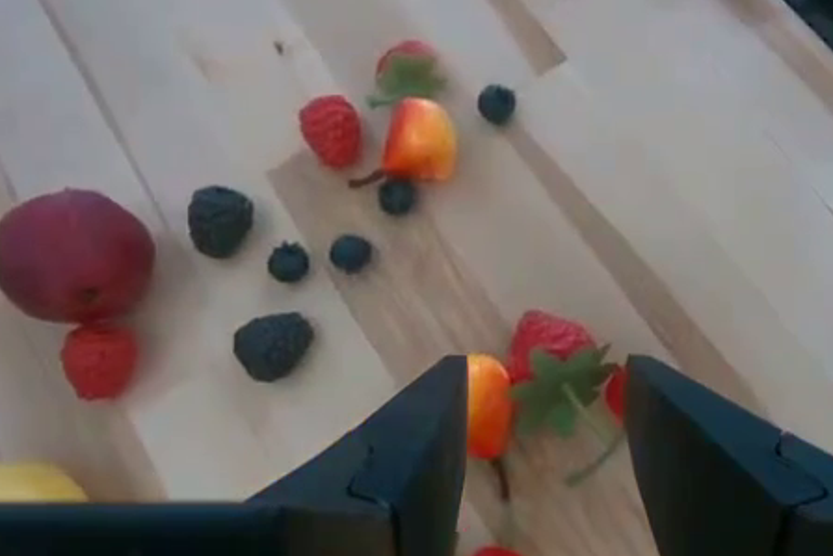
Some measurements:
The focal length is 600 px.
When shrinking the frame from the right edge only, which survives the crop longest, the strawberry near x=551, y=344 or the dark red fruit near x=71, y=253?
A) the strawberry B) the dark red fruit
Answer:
B) the dark red fruit
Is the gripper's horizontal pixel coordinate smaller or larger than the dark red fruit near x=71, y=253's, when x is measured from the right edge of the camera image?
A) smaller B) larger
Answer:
A) smaller
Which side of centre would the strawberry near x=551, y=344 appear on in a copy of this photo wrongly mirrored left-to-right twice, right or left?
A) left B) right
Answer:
B) right
